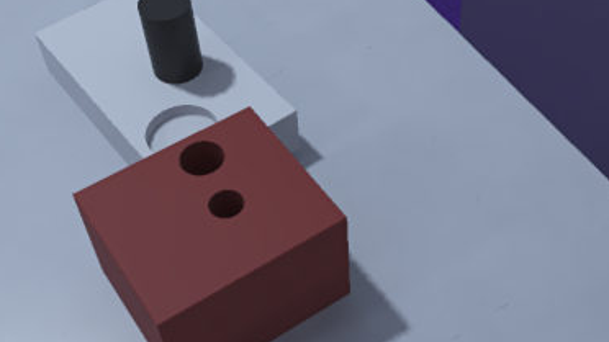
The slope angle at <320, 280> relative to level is 90 degrees.
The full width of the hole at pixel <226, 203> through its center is 2.0 cm.
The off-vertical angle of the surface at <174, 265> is 90 degrees.
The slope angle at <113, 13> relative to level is 0 degrees.
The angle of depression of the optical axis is 50 degrees.
